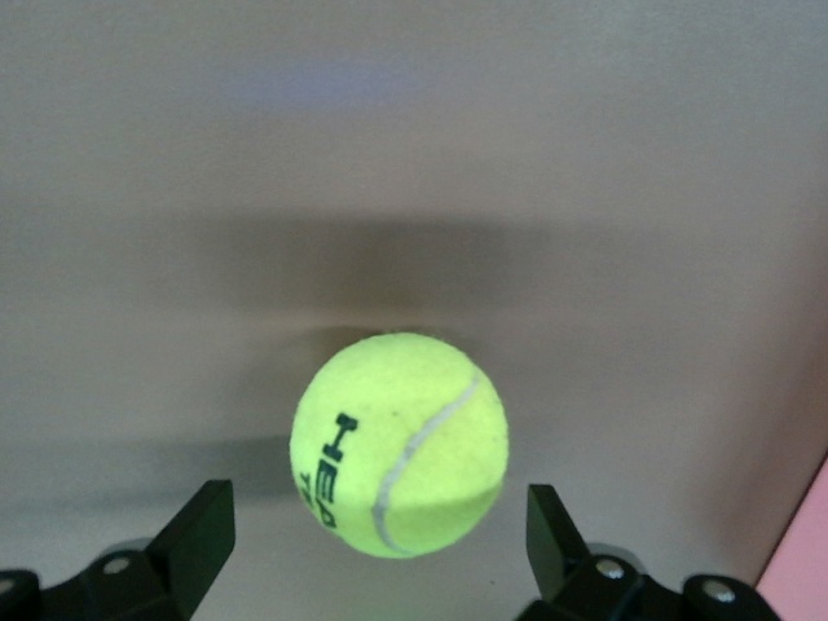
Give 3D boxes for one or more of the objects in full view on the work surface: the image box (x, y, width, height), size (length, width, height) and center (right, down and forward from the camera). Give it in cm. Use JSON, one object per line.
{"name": "yellow tennis ball", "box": [290, 332, 218, 226], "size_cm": [5.5, 5.3, 6.2], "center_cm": [-0.7, 3.0, 15.1]}

